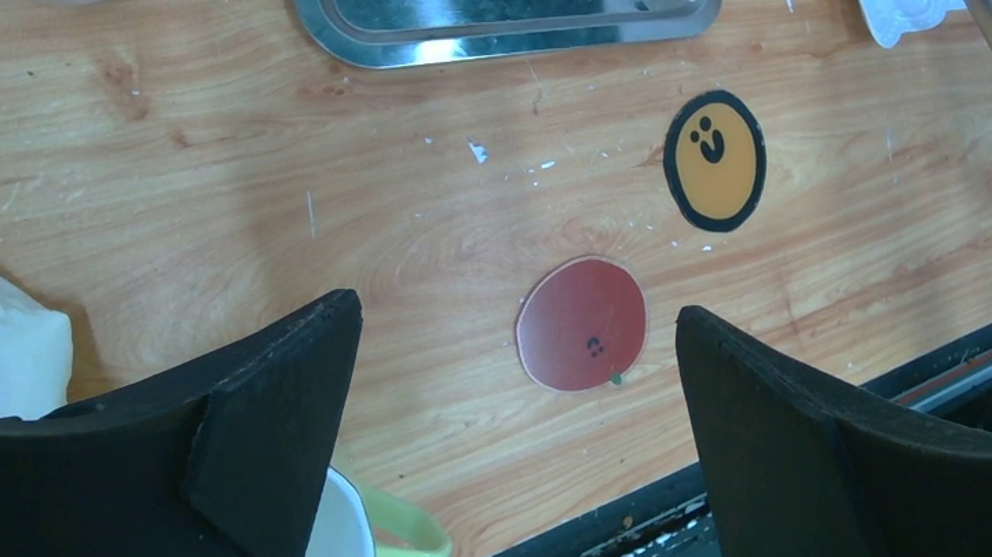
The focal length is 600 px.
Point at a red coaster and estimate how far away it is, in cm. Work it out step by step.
Position in the image: (584, 310)
Endpoints: (569, 263), (594, 386)
Apparent size = √((594 − 569)² + (386 − 263)²) = 126 px
True size ≈ 7.7 cm
Distance from the camera = focal length × true size / apparent size = 600 × 7.7 / 126 = 36.7 cm
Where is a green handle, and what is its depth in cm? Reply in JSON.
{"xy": [401, 519], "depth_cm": 24.3}
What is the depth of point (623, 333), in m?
0.37
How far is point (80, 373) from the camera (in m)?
0.26
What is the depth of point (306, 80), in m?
0.29
